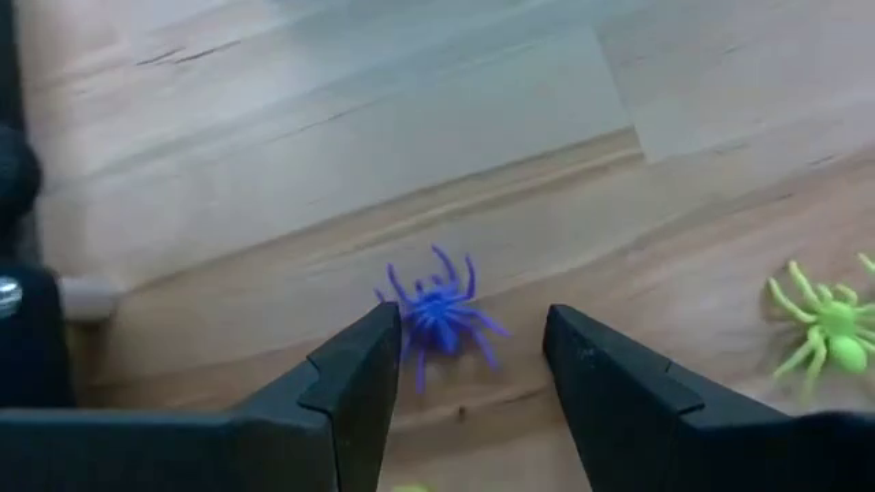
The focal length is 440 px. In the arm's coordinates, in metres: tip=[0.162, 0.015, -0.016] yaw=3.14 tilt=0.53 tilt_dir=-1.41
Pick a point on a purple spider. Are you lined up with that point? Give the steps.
Purple spider: at (440, 315)
Going straight down, the gripper lands at: (481, 326)
Gap right in the image: about -0.011 m
Gap up in the image: about 0.003 m
Image right, in the arm's axes = (cos(yaw), sin(yaw)) = (cos(3.14), sin(3.14)) = (-1.000, 0.002)
Image up, in the arm's axes = (-sin(yaw), cos(yaw)) = (-0.002, -1.000)
Move = gap right * image right + gap up * image up = -0.011 * (-1.000, 0.002) + 0.003 * (-0.002, -1.000) = (0.011, -0.003) m
New position = tip + move = (0.162, 0.015) + (0.011, -0.003) = (0.173, 0.012) m
Distance to move = sqrt(0.011^2 + (-0.003)^2) = 0.011 m
Lined up (within 0.02 m)? 0.011 < 0.02, so yes
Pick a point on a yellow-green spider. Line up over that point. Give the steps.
Yellow-green spider: at (827, 328)
Going straight down, the gripper lands at: (481, 326)
Gap right in the image: about 0.079 m
Gap up in the image: about -0.001 m
Image right, in the arm's axes = (cos(yaw), sin(yaw)) = (cos(3.14), sin(3.14)) = (-1.000, 0.002)
Image up, in the arm's axes = (-sin(yaw), cos(yaw)) = (-0.002, -1.000)
Move = gap right * image right + gap up * image up = 0.079 * (-1.000, 0.002) + (-0.001) * (-0.002, -1.000) = (-0.079, 0.001) m
New position = tip + move = (0.162, 0.015) + (-0.079, 0.001) = (0.083, 0.016) m
Distance to move = sqrt((-0.079)^2 + 0.001^2) = 0.079 m
Lined up to begin with (within 0.02 m)? 0.079 >= 0.02, so no
